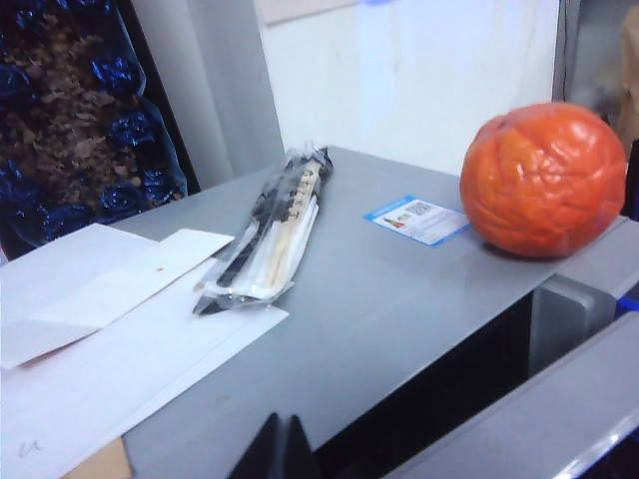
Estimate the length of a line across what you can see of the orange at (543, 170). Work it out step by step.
Actual size ≈ 7.3 cm
Edge pixels: (543, 103), (543, 257)
Size in pixels = 257 − 103 = 154 px
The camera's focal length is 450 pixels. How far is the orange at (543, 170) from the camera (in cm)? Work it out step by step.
Depth = focal length × actual size / size in pixels = 450 × 7.3 / 154 = 21.3 cm
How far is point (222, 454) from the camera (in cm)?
16.0
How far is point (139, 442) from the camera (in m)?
0.169
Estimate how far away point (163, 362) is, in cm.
20.4
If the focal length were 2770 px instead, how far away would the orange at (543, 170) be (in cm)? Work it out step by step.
Depth = focal length × actual size / size in pixels = 2770 × 7.3 / 154 = 131.3 cm
